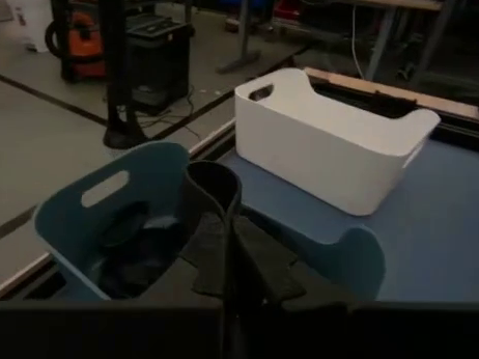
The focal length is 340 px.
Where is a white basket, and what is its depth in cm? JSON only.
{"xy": [341, 150], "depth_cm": 31.3}
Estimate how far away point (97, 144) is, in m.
2.046
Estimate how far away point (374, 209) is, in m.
0.339
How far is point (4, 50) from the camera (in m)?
3.429
